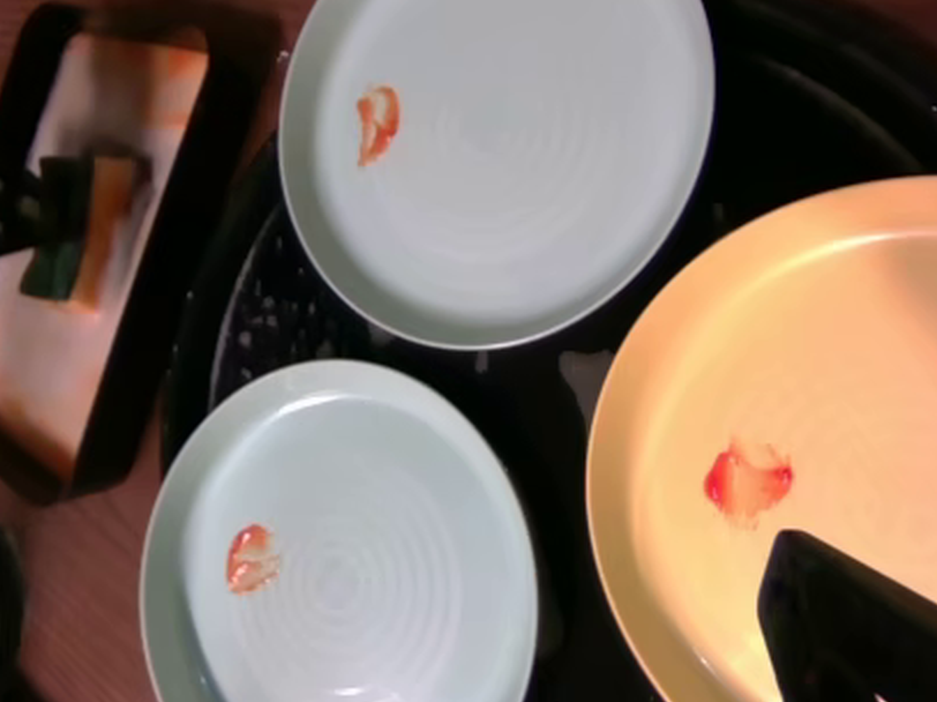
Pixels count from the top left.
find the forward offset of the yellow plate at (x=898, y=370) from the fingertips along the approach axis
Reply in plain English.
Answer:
I'd say 126mm.
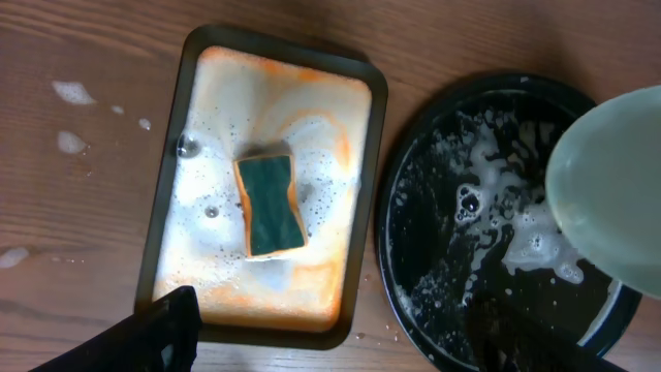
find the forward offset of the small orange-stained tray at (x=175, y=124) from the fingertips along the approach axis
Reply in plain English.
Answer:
I'd say 228mm.
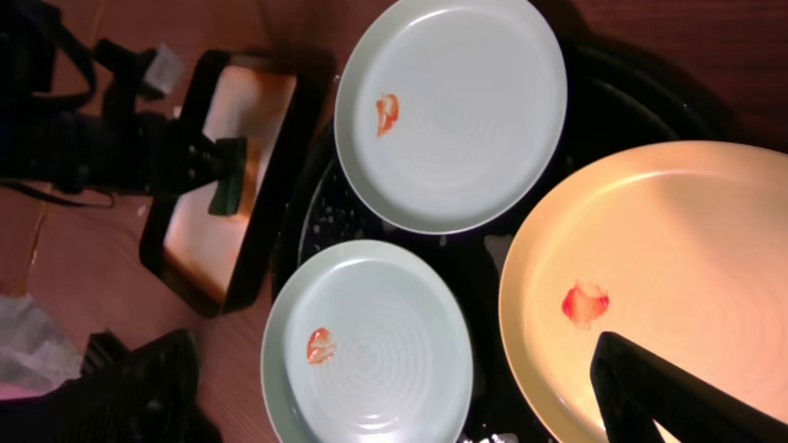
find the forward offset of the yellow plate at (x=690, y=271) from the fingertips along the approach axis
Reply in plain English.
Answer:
I'd say 114mm.
